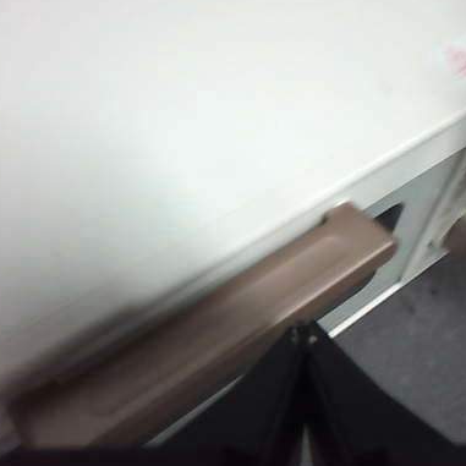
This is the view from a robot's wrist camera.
* **tool tip to the oven near [186, 118] along axis:** 118 millimetres.
* **required lateral move for the oven near [186, 118]:** Left.
